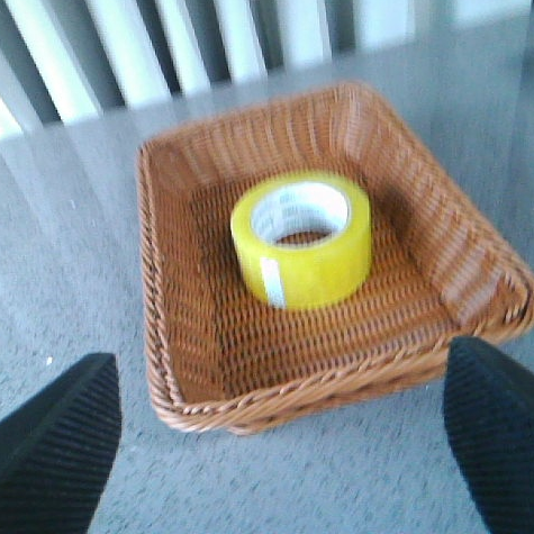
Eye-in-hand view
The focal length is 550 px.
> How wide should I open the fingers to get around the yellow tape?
4.0 inches.
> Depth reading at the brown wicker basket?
15.2 inches.
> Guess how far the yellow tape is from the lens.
15.6 inches.
